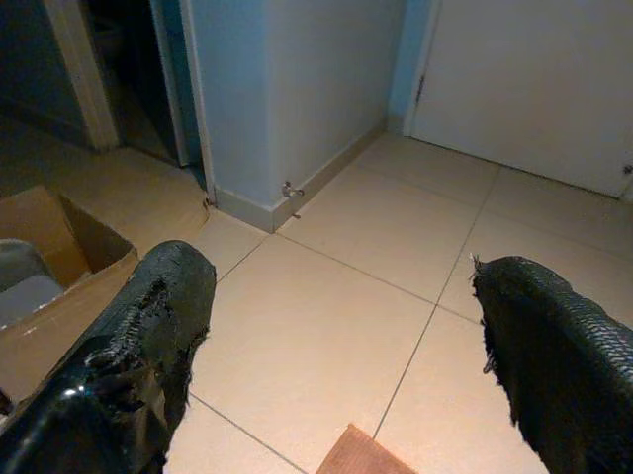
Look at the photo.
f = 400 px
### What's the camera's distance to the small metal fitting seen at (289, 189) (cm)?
121.7

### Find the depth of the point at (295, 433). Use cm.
81.2

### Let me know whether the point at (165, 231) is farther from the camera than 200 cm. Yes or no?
No.

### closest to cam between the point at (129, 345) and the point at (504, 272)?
point at (129, 345)

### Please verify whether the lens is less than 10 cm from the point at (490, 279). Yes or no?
Yes.

